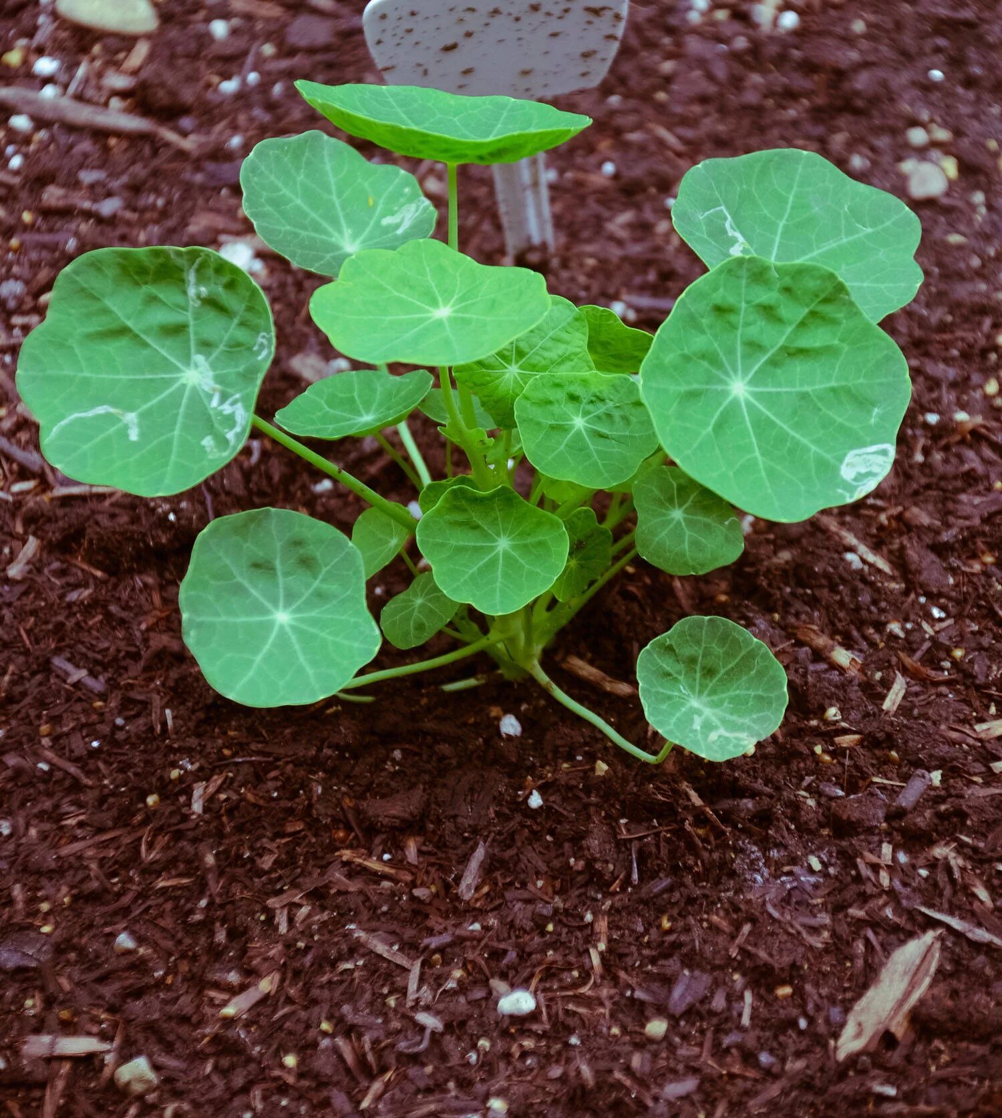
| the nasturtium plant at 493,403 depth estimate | 30.7 centimeters |
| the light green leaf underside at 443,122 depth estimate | 29.5 centimeters |
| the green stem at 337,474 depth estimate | 30.9 centimeters |
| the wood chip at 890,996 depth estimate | 30.7 centimeters |
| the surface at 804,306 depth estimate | 28.9 centimeters |
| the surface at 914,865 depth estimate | 32.4 centimeters |
